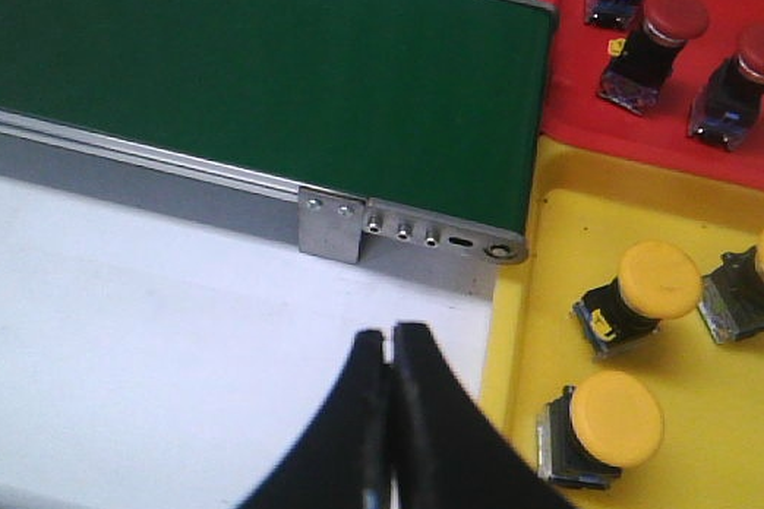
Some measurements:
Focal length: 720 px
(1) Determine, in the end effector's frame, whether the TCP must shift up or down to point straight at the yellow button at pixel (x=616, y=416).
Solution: It's down.
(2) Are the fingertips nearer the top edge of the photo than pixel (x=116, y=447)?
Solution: Yes.
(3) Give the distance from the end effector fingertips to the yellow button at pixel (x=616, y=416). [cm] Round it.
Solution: It's 21 cm.
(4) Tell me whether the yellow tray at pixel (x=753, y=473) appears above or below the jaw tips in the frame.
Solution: In the frame, the yellow tray at pixel (x=753, y=473) is below the jaw tips.
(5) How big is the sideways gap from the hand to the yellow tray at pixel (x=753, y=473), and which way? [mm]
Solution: Maybe 176 mm to the right.
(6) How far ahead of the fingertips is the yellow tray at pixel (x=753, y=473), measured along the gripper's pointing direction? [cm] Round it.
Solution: Looks like 19 cm.
